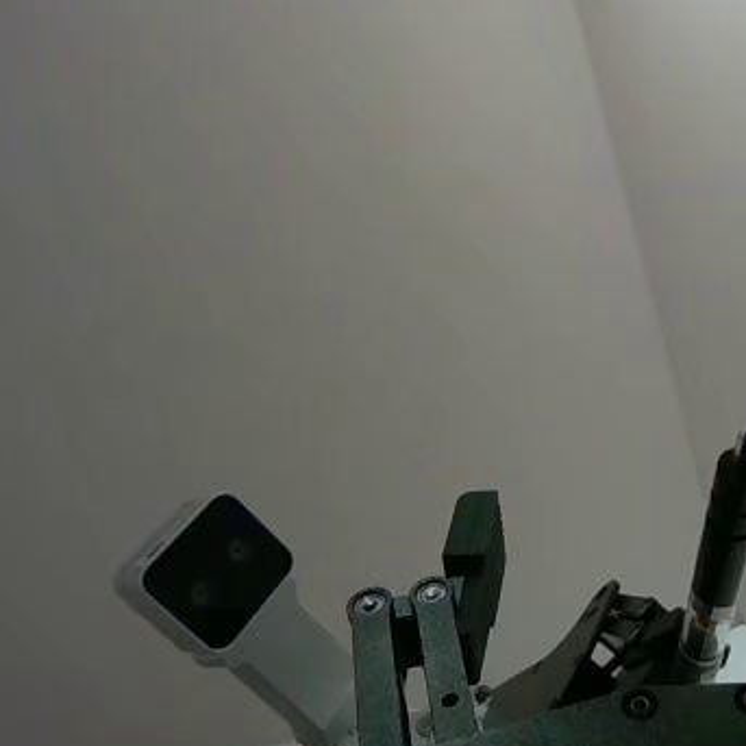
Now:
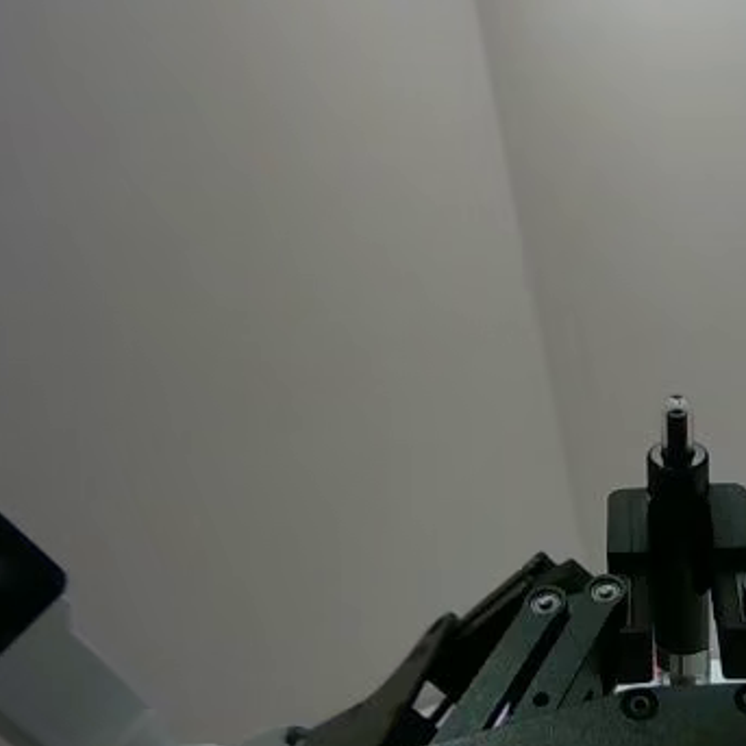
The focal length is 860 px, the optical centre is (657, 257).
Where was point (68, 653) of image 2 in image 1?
[297, 620]
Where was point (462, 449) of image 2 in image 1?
[593, 444]
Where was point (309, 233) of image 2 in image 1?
[444, 249]
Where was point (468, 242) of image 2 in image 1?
[587, 248]
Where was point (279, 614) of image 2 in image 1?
hidden
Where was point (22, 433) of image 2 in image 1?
[217, 442]
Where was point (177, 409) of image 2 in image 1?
[341, 416]
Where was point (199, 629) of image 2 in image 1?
hidden
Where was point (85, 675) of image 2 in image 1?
[310, 638]
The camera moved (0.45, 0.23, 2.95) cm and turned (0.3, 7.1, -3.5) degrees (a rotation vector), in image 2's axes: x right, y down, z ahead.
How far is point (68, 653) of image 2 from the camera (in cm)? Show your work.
Same point in image 1: (297, 620)
Lens distortion: too large to triangulate
Depth by eye ≈ 26.5 cm
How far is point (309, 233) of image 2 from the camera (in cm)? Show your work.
Same point in image 1: (444, 249)
Lens distortion: small
With the camera's turn undone = (444, 249) rotated by (-0.3, -7.1, 3.5) degrees = (328, 236)
Parallax in x = 328 - 309 = 19 px
Pixels from centre = 328 - 657 = -329 px
Depth = (focal length × move right - pixels from centre × move ahead) / parallax = (860 × 0.45 - (-329) × 2.95) / 19 = (387 - (-970.55)) / 19 = 1357.55 / 19 = 71.5 cm
